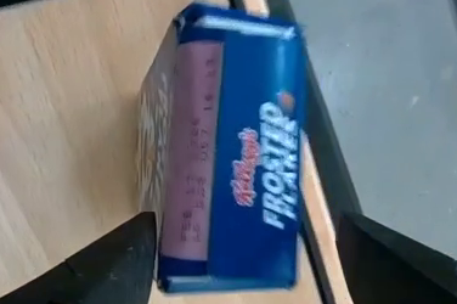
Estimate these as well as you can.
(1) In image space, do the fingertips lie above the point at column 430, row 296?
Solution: Yes.
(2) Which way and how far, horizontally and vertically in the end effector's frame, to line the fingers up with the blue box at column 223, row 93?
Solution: 0.010 m left, then 0.038 m up.
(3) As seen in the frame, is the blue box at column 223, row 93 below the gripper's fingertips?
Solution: No.
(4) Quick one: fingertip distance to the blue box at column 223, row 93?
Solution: 0.040 m.
